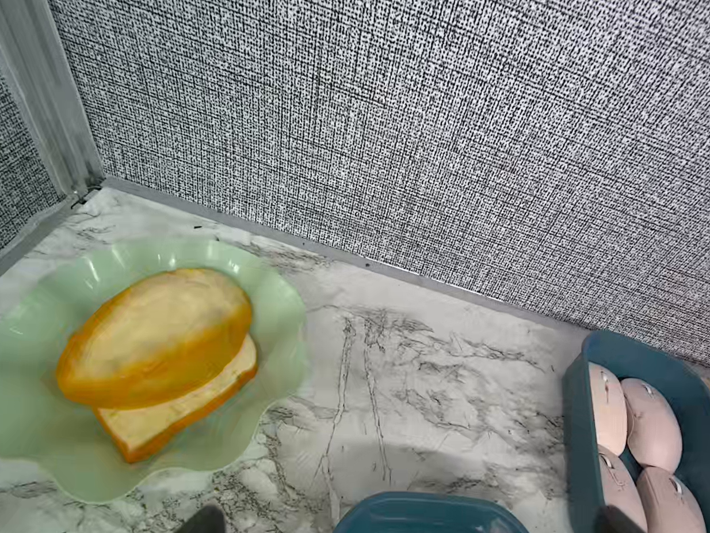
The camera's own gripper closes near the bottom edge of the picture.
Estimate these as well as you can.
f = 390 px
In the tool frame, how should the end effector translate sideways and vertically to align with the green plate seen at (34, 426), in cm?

left 25.4 centimeters, down 10.3 centimeters

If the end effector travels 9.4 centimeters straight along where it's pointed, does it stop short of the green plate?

yes

